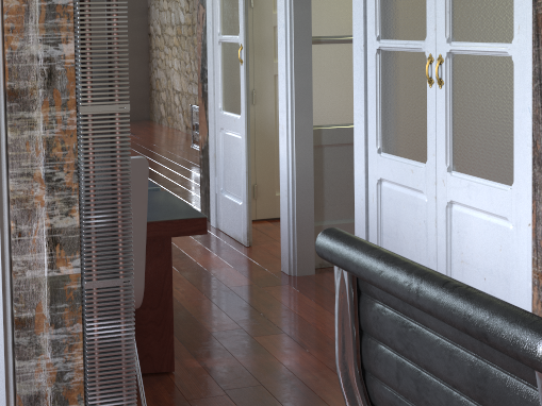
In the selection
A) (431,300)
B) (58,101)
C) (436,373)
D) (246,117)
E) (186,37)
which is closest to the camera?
(431,300)

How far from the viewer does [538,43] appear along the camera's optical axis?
2417 millimetres

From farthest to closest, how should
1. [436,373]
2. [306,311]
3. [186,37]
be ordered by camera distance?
[186,37] → [306,311] → [436,373]

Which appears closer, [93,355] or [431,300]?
[431,300]

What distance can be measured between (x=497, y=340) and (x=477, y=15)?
245 centimetres

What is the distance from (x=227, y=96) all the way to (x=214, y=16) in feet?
1.63

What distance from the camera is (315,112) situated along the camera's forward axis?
4797mm

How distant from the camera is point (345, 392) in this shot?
122 centimetres

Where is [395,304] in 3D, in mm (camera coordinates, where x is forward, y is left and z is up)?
(1096, -137, -111)

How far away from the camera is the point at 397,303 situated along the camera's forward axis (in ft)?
3.58

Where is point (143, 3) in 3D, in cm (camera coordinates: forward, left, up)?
(1176, 162, 253)

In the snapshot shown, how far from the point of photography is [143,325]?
346 cm

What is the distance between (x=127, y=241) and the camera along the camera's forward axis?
213 cm

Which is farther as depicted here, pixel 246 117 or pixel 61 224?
pixel 246 117

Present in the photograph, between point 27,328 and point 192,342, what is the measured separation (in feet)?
5.78

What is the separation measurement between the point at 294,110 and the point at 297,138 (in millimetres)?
143

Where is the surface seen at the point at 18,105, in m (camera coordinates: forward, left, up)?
(2.01, 0.55, 0.21)

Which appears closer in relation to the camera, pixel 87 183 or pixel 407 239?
pixel 87 183

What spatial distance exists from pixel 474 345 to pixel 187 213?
2.14 m

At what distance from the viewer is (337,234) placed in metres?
1.15

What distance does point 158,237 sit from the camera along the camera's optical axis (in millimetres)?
2956

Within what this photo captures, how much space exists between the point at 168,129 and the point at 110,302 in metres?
8.97

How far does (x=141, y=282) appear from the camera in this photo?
2654 mm
